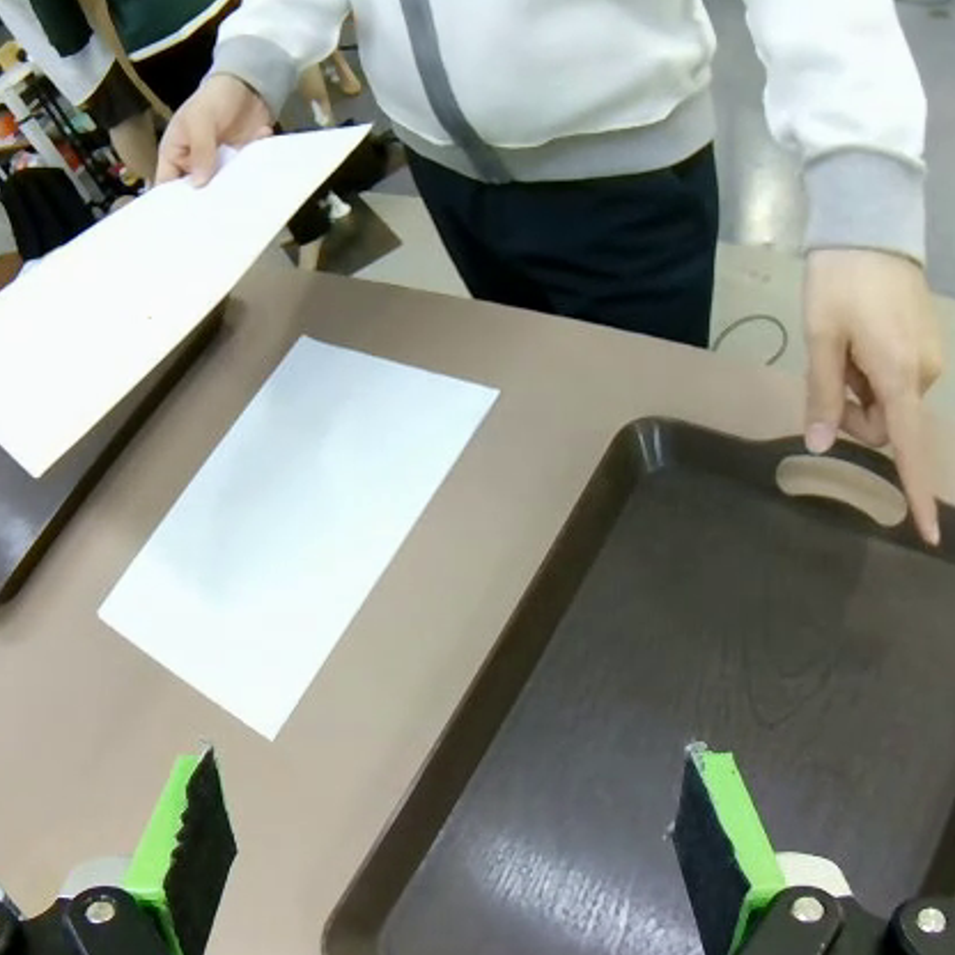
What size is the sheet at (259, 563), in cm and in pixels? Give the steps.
Actual span: about 29.3 cm
Endpoints: (183, 679), (393, 364)
Span in the image = sqrt((393 - 183)^2 + (679 - 364)^2) = 379 px
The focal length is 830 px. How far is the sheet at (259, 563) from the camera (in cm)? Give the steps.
Distance = focal length * actual span / span in the image = 830 * 29.3 / 379 = 64.2 cm
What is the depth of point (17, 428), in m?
0.413
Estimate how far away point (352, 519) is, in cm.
58.8
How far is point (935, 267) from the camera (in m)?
1.611
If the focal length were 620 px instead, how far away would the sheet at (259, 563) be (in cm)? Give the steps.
Distance = focal length * actual span / span in the image = 620 * 29.3 / 379 = 47.9 cm
